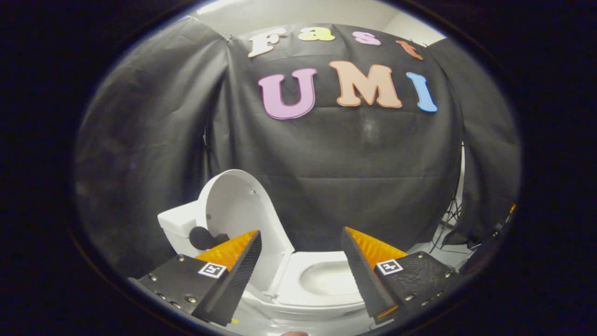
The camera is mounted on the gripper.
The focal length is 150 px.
Estimate, in the real 3D scene, the distance from the seat seen at (322,279) to the toilet seen at (298,285). Use cm.
Roughly 13cm

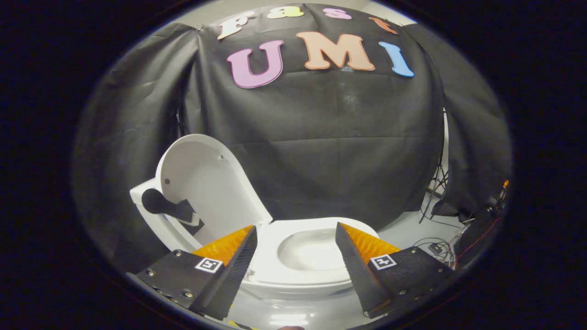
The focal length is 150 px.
Estimate, in the real 3D scene, the distance from the toilet lid seen at (208,183) to the draped black cloth wall seen at (330,151). Use cm.
Roughly 53cm

